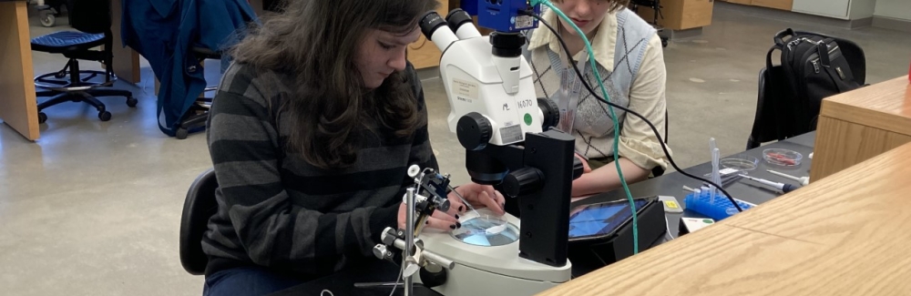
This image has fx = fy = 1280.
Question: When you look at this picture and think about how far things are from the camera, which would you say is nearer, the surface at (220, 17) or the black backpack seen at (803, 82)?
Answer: black backpack seen at (803, 82)

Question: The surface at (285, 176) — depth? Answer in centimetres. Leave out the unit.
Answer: 256.8

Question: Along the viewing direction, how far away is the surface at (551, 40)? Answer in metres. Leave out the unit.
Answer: 3.253

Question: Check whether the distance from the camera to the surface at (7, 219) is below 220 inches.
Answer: yes

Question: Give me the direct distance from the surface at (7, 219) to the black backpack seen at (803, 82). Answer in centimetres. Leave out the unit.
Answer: 265.4

